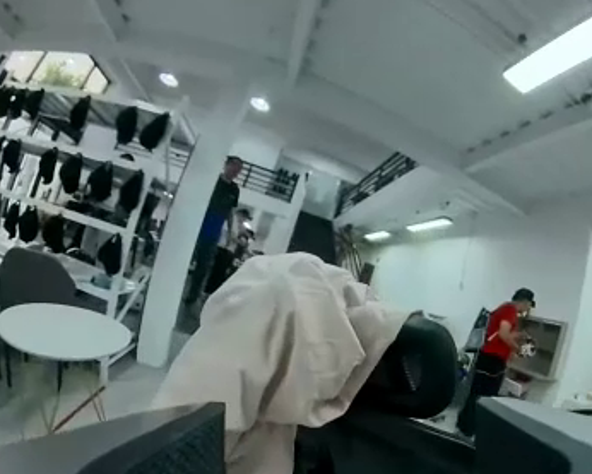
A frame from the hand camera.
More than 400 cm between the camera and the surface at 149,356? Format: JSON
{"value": false}
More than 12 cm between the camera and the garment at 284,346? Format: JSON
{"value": true}
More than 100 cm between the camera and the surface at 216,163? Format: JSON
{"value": true}
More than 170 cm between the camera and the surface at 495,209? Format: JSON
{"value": true}
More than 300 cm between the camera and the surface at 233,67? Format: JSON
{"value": false}
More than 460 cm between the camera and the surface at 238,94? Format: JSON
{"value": false}
